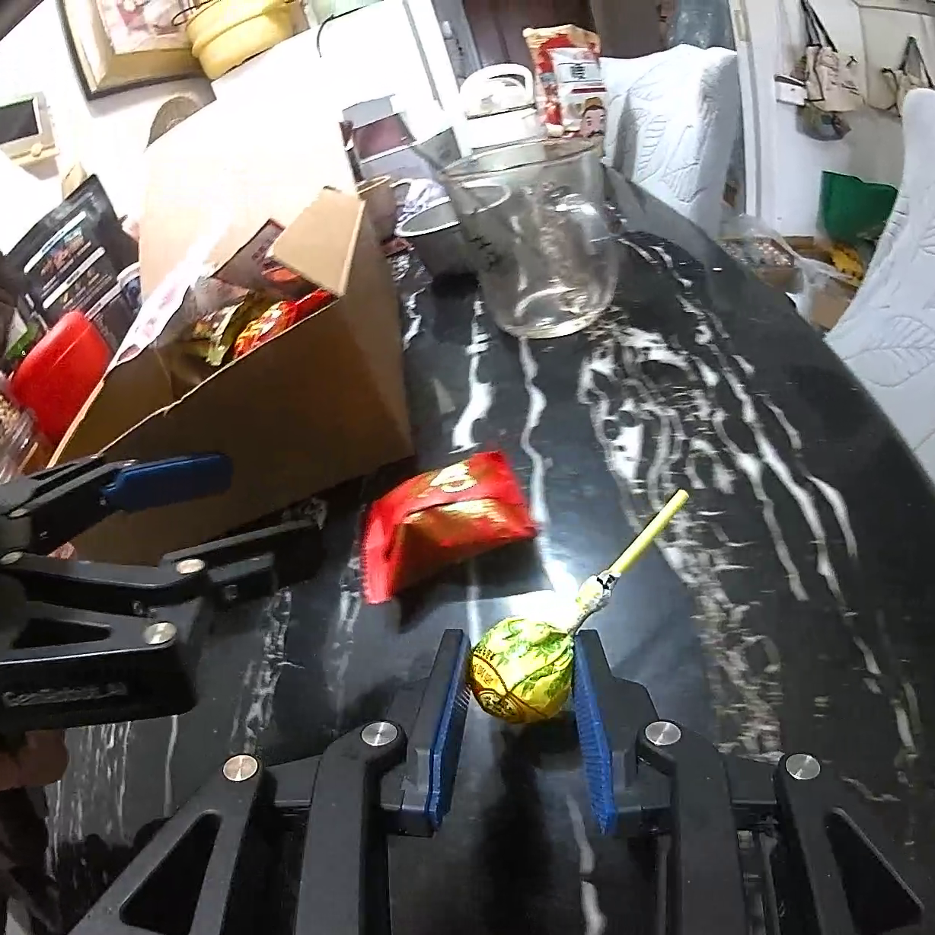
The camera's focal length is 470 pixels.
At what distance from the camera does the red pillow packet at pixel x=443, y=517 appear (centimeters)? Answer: About 16.2 cm from the camera.
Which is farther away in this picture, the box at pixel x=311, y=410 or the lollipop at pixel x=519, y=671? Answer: My answer is the box.
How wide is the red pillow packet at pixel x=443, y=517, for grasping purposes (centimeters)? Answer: 3.5 cm, roughly.
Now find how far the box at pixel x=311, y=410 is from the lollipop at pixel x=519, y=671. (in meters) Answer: Close to 0.148 m.
